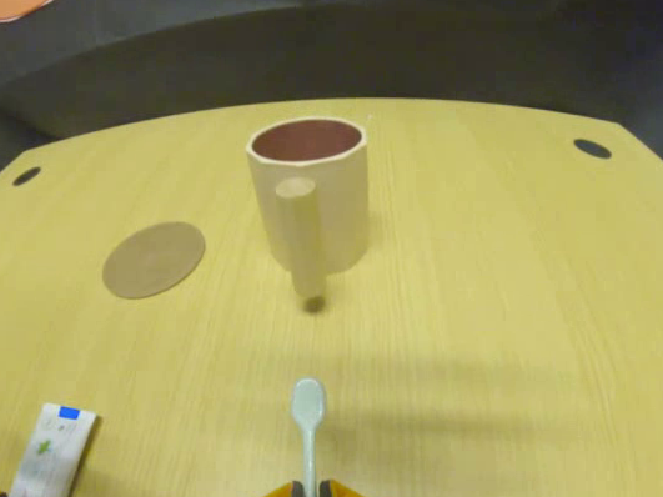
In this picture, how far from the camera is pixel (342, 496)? about 11.3 cm
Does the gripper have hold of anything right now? Yes, it seems to be holding a small pale spoon by its handle.
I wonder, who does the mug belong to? I can't tell from the photo who owns it.
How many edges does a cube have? A cube has twelve edges.
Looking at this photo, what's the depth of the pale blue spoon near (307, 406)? about 14.6 cm
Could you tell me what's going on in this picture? A light-coloured mug with a dark interior stands on a pale wooden table near a flat brown disc, with a small pale spoon in front of it and part of a white packet at the lower left.
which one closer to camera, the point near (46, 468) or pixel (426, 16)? the point near (46, 468)
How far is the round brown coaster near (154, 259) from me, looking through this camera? about 31.5 cm
